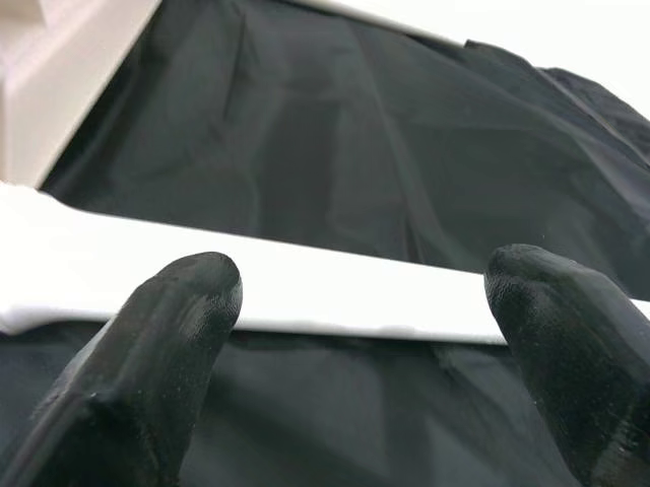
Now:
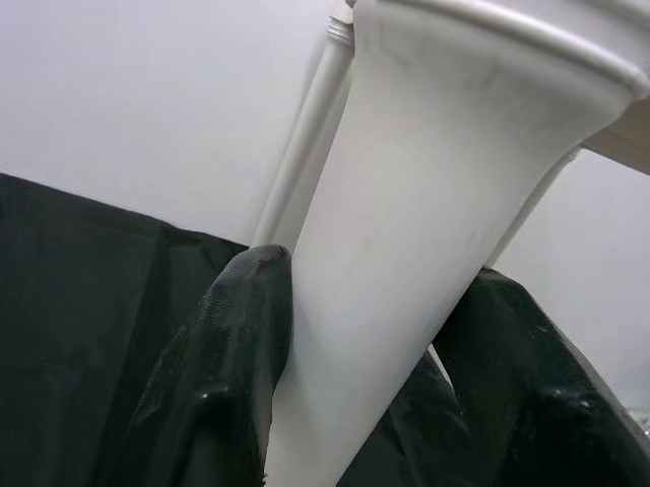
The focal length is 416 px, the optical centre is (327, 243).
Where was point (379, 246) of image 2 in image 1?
out of view
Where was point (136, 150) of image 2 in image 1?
out of view
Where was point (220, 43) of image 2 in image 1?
out of view
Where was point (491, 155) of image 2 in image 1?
out of view
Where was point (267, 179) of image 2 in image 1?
out of view
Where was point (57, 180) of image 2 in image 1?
out of view
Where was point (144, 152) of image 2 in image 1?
out of view
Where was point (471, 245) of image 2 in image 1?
out of view
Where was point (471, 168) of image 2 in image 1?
out of view
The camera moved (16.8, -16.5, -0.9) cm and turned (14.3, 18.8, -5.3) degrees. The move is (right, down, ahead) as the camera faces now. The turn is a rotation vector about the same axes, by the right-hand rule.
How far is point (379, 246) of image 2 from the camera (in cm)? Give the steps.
Same point in image 1: out of view, so can't triangulate
Depth ≈ 6.9 cm
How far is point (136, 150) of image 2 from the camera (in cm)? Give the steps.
Same point in image 1: out of view, so can't triangulate
Depth ≈ 54.5 cm
